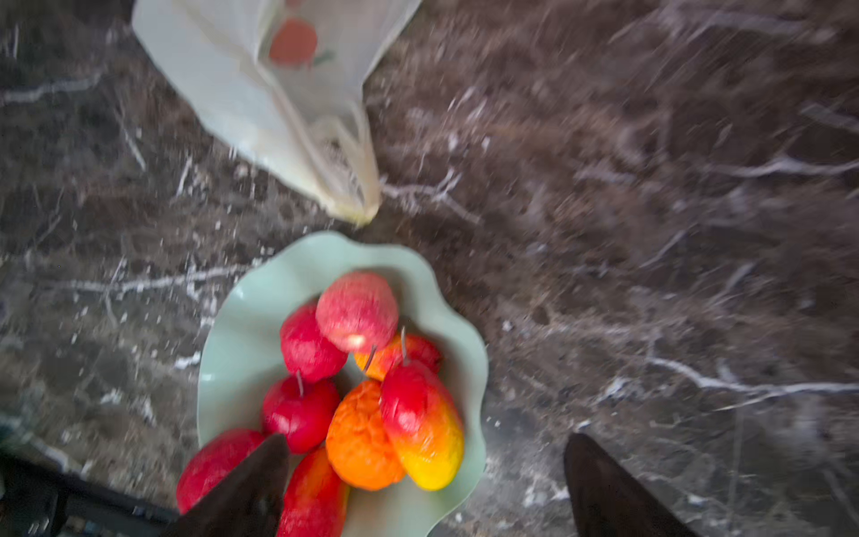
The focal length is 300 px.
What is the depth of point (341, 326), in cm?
20.8
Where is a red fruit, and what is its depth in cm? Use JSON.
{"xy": [225, 452], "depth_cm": 20.8}
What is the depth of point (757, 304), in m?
0.24
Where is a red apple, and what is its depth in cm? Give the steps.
Location: (356, 308)
Edge pixels: (318, 325), (395, 301)
Size in pixels = √((395 - 318)² + (325 - 301)²) = 81 px
Actual size ≈ 5.6 cm
Depth = focal length × actual size / size in pixels = 300 × 5.6 / 81 = 20.7 cm
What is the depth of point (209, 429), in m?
0.24
